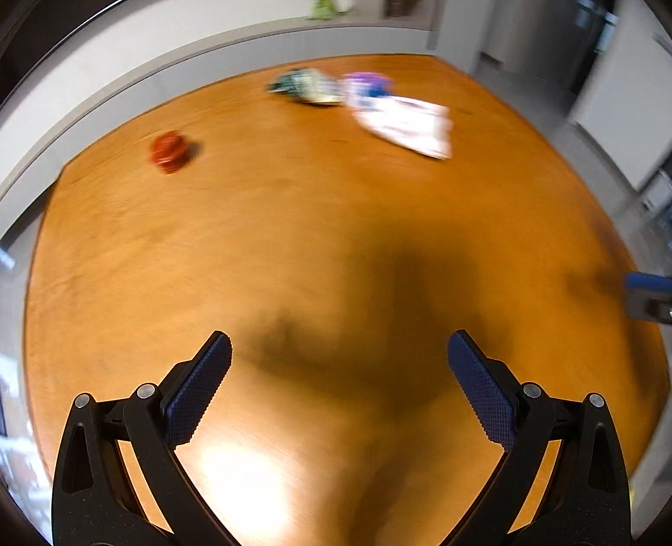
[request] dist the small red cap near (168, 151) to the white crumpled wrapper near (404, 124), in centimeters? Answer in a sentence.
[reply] Taking depth into account, the small red cap near (168, 151) and the white crumpled wrapper near (404, 124) are 22.4 centimeters apart.
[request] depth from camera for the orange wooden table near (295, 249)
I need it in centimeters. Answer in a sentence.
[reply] The distance from the camera to the orange wooden table near (295, 249) is 18.4 centimeters.
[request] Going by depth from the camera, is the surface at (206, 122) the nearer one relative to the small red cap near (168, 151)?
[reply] nope
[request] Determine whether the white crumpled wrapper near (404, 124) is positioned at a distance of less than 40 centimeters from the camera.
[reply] yep
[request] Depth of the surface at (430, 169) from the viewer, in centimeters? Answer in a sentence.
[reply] Along the camera's viewing axis, the surface at (430, 169) is 22.2 centimeters out.
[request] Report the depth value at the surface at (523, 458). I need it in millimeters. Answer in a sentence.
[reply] In this image, the depth of the surface at (523, 458) is roughly 39 millimeters.
